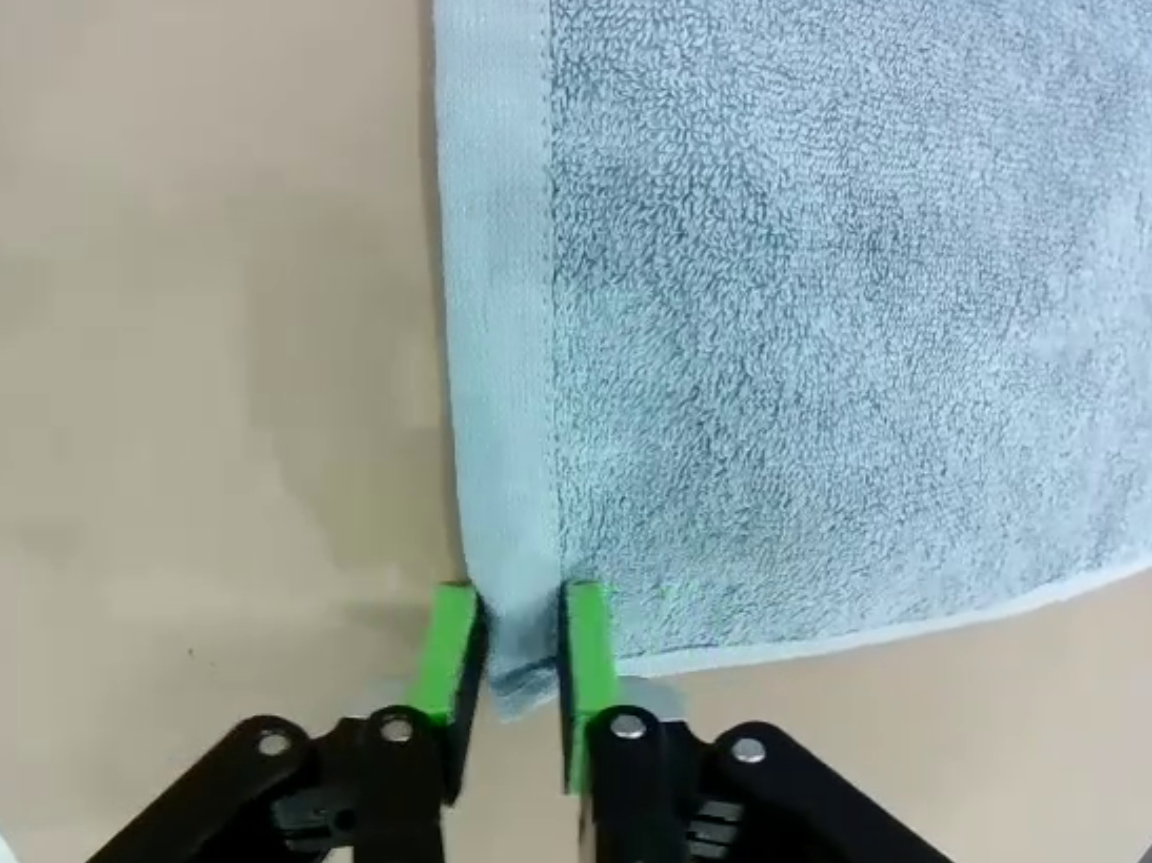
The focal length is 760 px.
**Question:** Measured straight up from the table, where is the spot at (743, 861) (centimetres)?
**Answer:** 7.2 cm

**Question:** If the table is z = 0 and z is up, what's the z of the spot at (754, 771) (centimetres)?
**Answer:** 6.6 cm

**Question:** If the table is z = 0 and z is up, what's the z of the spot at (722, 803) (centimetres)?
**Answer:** 6.7 cm

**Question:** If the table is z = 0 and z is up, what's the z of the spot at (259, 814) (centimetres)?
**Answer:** 6.4 cm

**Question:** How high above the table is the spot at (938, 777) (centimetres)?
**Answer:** 0.0 cm

